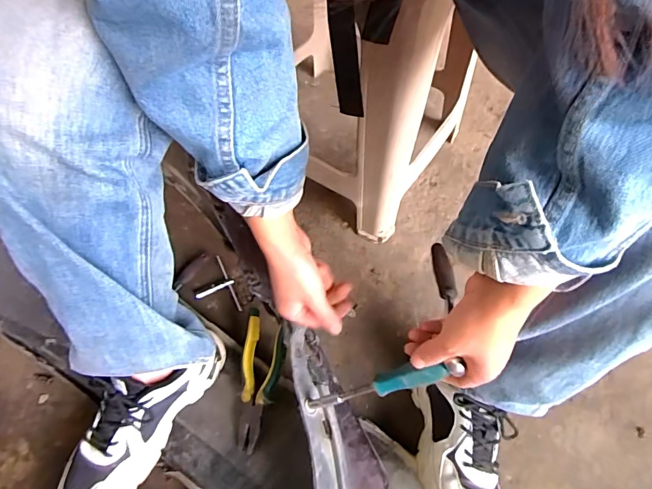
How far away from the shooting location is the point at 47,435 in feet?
1.983

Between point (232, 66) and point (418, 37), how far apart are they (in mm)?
311

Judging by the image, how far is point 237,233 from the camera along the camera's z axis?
0.572 meters

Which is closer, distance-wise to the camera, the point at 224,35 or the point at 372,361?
the point at 224,35

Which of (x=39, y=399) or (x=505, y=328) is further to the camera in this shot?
(x=39, y=399)

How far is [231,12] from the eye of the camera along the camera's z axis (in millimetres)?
241

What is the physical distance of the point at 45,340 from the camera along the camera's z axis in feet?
2.050

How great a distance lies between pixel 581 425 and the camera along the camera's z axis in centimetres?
63.7

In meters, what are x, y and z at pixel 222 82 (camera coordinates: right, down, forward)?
(-0.073, -0.114, 0.300)

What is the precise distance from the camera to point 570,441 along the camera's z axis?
628 millimetres

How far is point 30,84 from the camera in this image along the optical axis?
0.280 metres

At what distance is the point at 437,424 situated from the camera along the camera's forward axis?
1.847 feet

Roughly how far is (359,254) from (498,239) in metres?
0.486

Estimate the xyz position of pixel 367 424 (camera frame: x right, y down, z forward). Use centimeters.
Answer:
(5.7, 24.6, 58.1)

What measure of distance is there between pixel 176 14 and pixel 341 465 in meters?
0.468

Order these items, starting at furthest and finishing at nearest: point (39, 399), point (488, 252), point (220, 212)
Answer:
point (39, 399)
point (220, 212)
point (488, 252)

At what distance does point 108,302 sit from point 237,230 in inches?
7.97

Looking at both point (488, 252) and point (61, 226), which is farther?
point (61, 226)

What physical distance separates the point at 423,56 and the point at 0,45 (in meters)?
0.447

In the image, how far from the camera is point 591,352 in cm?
39.7

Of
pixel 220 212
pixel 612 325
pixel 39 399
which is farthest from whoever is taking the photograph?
pixel 39 399

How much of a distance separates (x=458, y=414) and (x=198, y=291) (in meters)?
0.441

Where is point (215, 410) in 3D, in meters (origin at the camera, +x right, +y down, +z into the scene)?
(-0.160, 0.241, 0.618)
